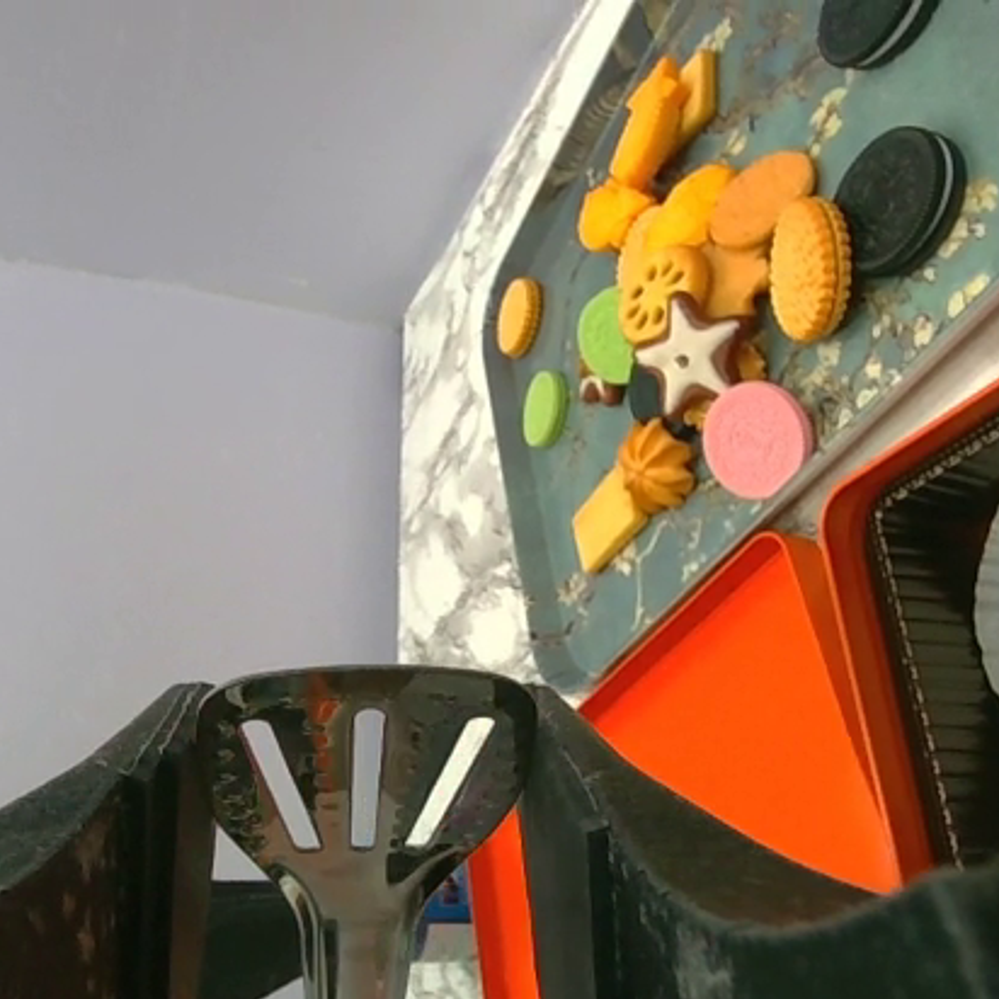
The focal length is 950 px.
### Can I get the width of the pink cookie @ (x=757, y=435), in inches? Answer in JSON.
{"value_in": 1.7}

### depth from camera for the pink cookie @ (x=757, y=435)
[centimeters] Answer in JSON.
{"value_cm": 35.3}

